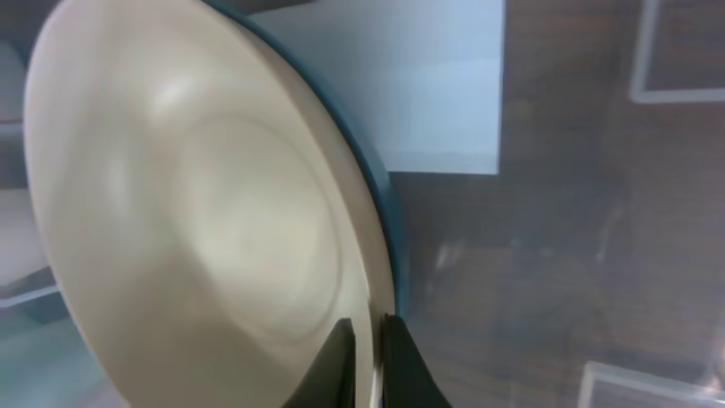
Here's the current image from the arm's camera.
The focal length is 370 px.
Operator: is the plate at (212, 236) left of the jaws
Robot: Yes
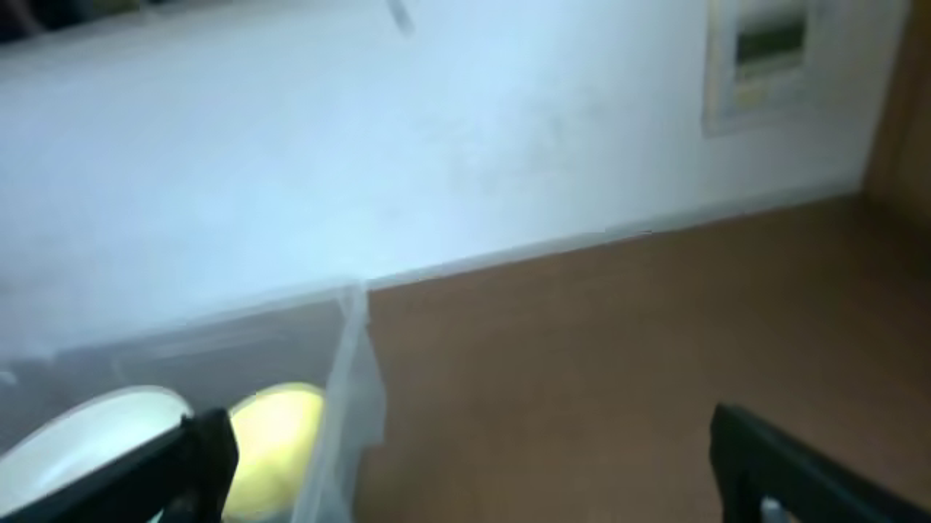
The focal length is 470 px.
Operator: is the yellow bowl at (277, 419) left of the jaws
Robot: Yes
